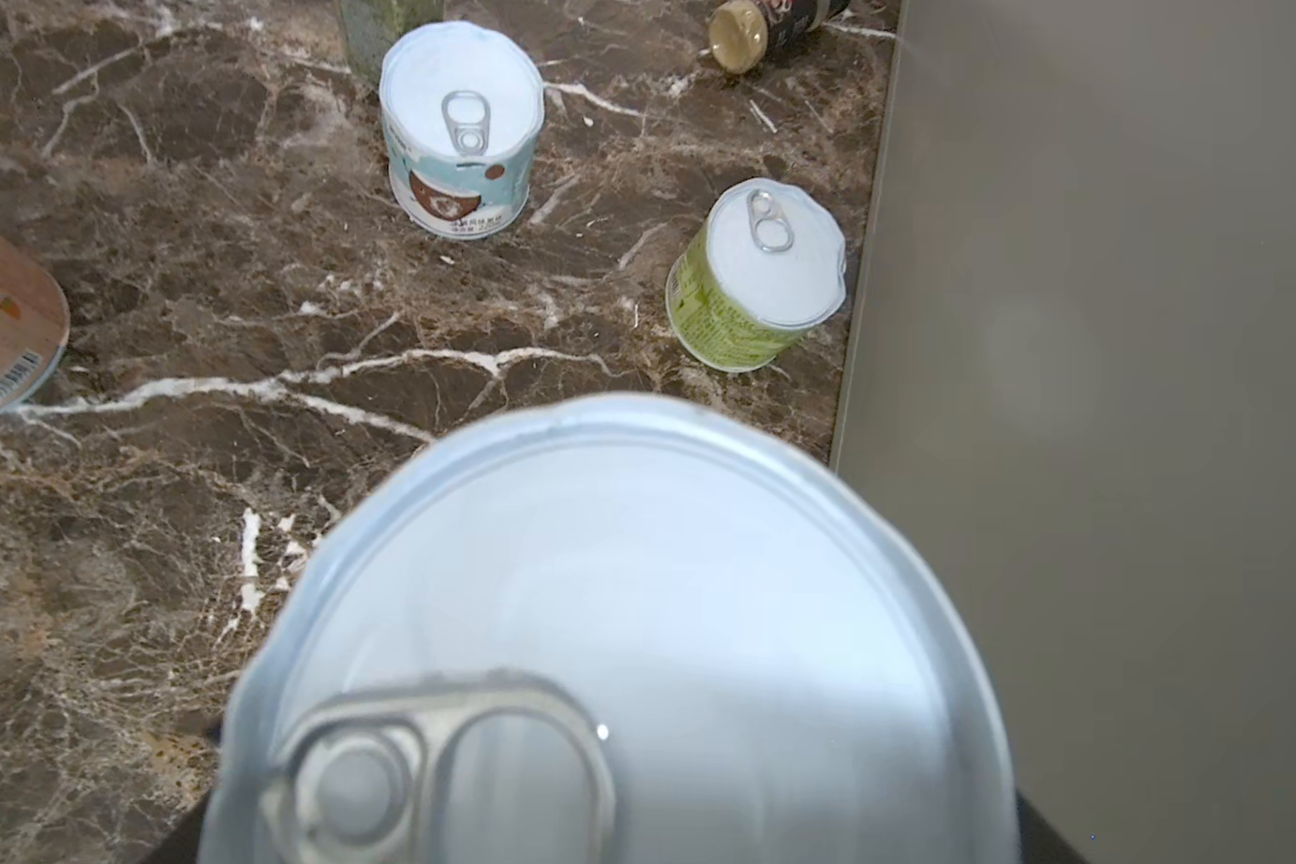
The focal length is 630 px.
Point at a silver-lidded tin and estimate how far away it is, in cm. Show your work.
Pixel: (618, 611)
Endpoints: (260, 650), (975, 650)
Size in the image = 975 - 260 = 715 px
Real size ≈ 8.4 cm
Distance = focal length · real size / size in the image = 630 · 8.4 / 715 = 7.4 cm
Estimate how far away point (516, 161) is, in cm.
29.4
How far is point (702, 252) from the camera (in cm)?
30.1
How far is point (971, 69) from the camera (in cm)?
34.6
